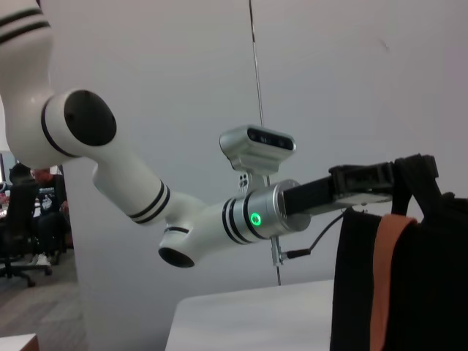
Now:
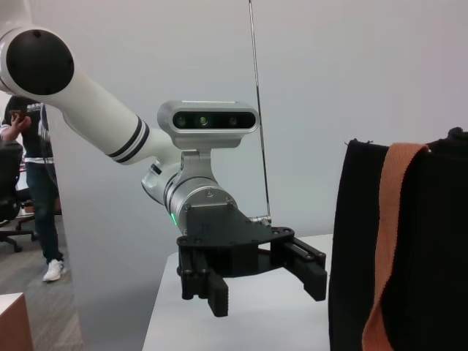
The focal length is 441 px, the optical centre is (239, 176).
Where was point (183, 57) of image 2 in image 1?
[191, 110]
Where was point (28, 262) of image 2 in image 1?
[41, 297]
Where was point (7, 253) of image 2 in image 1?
[20, 288]
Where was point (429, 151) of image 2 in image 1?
[418, 222]
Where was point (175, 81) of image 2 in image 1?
[184, 132]
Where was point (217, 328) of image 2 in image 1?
out of view
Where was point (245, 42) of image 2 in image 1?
[250, 95]
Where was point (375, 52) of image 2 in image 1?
[375, 101]
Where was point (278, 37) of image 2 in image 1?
[282, 90]
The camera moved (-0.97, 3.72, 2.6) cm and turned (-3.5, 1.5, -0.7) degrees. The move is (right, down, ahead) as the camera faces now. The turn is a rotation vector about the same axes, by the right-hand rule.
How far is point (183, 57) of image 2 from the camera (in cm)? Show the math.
Match in image 1: (191, 110)
Lens distortion: small
Without the rotation = (191, 110) rotated by (3.5, -1.5, 0.7) degrees = (180, 81)
Parallax in y = 81 - 57 = 24 px
Pixels from centre = 81 - 176 = -95 px
Depth = (focal length · move down - pixels from centre · move ahead) / parallax = (441 · 3.72 - (-95) · 2.6) / 24 = (1640.52 - (-247)) / 24 = 1887.52 / 24 = 78.6 cm
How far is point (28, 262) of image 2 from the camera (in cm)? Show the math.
Match in image 1: (41, 297)
Lens distortion: small
Without the rotation = (41, 297) rotated by (3.5, -1.5, 0.7) degrees = (29, 267)
Parallax in y = 267 - 262 = 5 px, too small to triangulate
Depth ≈ 273.7 cm
